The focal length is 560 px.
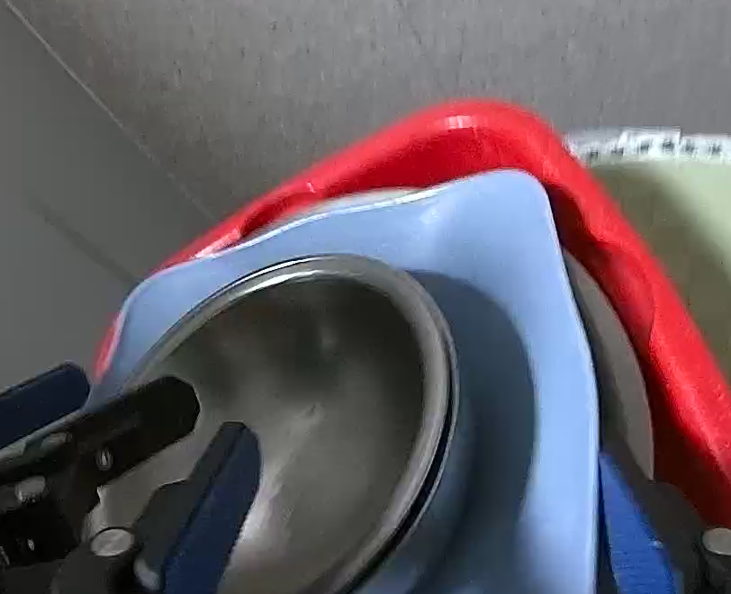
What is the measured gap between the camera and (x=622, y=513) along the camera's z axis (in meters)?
0.088

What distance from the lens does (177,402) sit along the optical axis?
0.502ft

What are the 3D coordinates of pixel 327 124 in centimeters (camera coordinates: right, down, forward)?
(-7.3, -31.5, 100.5)

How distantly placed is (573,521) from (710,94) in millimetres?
982

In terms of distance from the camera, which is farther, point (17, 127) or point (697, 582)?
point (17, 127)

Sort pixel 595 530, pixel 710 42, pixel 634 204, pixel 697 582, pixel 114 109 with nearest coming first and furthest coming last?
pixel 697 582
pixel 595 530
pixel 634 204
pixel 710 42
pixel 114 109

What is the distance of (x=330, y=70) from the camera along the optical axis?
90.5 cm

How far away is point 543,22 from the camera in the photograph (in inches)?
30.10

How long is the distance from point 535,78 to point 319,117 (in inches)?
15.40

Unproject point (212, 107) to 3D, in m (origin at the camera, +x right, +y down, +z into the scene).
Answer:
(-0.291, -0.350, 0.992)

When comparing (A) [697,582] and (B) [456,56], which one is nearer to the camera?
(A) [697,582]

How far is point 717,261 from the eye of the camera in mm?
206

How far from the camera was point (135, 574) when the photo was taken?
0.233ft

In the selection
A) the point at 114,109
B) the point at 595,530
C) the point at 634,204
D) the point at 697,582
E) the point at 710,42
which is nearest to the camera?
the point at 697,582

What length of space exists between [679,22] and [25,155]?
1107 mm

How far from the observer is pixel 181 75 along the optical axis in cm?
93.2

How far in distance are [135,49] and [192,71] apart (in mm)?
117

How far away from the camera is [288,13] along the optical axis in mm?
818

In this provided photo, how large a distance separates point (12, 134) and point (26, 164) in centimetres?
6.0

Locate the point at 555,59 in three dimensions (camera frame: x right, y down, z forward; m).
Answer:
(0.304, -0.381, 0.818)

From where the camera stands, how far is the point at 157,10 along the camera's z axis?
0.819m

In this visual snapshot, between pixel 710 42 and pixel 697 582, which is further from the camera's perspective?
pixel 710 42
